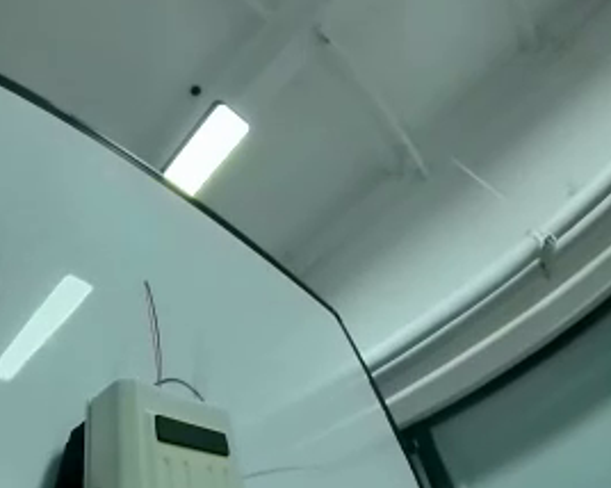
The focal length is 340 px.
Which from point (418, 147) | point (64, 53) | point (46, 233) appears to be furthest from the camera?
point (418, 147)

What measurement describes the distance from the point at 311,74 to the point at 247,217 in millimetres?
1010

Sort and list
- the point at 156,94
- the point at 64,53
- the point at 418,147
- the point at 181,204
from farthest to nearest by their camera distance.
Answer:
1. the point at 418,147
2. the point at 156,94
3. the point at 64,53
4. the point at 181,204

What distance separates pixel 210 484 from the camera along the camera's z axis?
7.9cm

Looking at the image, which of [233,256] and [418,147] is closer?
[233,256]

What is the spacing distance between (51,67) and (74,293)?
1950 millimetres

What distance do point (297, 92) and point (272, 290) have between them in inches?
75.13

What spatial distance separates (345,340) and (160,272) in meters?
0.477

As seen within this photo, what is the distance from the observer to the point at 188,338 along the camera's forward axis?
0.677 feet

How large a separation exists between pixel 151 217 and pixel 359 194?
2.568 m

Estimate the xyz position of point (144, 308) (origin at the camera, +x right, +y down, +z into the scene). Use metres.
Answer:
(-0.093, 0.036, 0.187)

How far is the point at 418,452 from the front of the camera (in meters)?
2.239

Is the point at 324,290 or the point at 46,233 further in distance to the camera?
the point at 324,290

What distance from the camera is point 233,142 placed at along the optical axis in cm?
159.9

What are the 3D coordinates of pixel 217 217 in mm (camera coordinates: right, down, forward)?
(-109, -37, 449)

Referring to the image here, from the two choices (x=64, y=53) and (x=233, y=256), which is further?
(x=64, y=53)

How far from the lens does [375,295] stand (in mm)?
2427

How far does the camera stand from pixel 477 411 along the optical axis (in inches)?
87.37

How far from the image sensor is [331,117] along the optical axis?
2293mm

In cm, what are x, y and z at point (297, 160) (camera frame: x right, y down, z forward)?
(-3.9, -54.2, 240.6)

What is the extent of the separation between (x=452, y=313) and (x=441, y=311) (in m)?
0.058

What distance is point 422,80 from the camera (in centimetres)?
232.8

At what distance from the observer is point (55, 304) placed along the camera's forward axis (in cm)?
12.7
